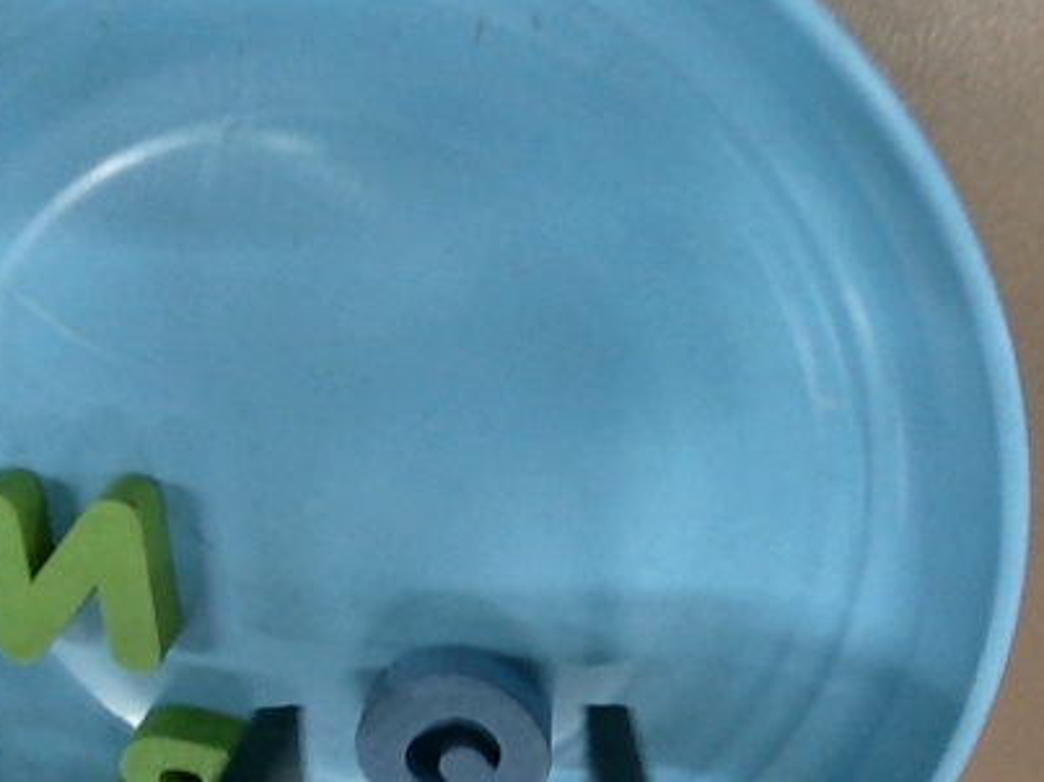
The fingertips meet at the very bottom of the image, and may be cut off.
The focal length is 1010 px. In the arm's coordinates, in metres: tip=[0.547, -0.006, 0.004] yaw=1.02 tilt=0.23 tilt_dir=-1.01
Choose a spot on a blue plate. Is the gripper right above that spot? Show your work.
Blue plate: pixel (319, 148)
Going straight down, the gripper lands at: (439, 757)
Offset right in the picture ~ -0.014 m
Offset up in the picture ~ 0.096 m
Picture right, in the arm's axes = (cos(yaw), sin(yaw)) = (cos(1.02), sin(1.02)) = (0.523, 0.852)
Picture up, in the arm's axes = (-sin(yaw), cos(yaw)) = (-0.852, 0.523)
Move = offset right * picture right + offset up * picture up = -0.014 * (0.523, 0.852) + 0.096 * (-0.852, 0.523) = (-0.089, 0.038) m
New position = tip + move = (0.547, -0.006) + (-0.089, 0.038) = (0.458, 0.032) m
Distance to move = sqrt((-0.089)**2 + 0.038**2) = 0.097 m
Lined up (within 0.02 m)? 0.097 >= 0.02, so no
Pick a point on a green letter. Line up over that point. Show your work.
Green letter: pixel (117, 555)
Going straight down, the gripper lands at: (439, 757)
Offset right in the picture ~ -0.048 m
Offset up in the picture ~ 0.036 m
Picture right, in the arm's axes = (cos(yaw), sin(yaw)) = (cos(1.02), sin(1.02)) = (0.523, 0.852)
Picture up, in the arm's axes = (-sin(yaw), cos(yaw)) = (-0.852, 0.523)
Move = offset right * picture right + offset up * picture up = -0.048 * (0.523, 0.852) + 0.036 * (-0.852, 0.523) = (-0.056, -0.022) m
New position = tip + move = (0.547, -0.006) + (-0.056, -0.022) = (0.491, -0.028) m
Distance to move = sqrt((-0.056)**2 + (-0.022)**2) = 0.060 m
Lined up already (within 0.02 m)? 0.060 >= 0.02, so no
